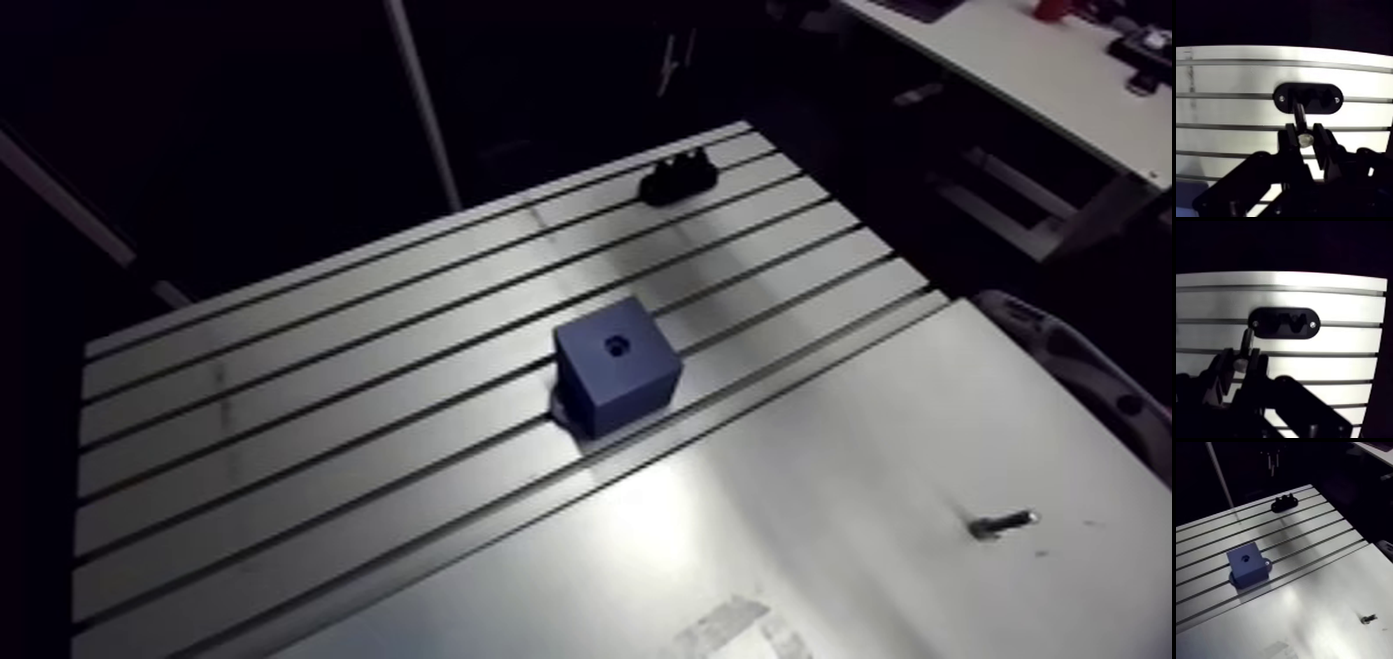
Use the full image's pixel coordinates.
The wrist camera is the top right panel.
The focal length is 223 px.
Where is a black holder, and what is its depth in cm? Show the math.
Pixel: (1327, 98)
Edges: (1272, 97), (1343, 99)
Size in pixels = √((1343 − 1272)² + (99 − 97)²) = 71 px
Physical size ≈ 10.5 cm
Depth = focal length × physical size / size in pixels = 223 × 10.5 / 71 = 33.0 cm
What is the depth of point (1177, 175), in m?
0.371
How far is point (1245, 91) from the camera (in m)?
0.322
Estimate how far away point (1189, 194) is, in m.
0.338
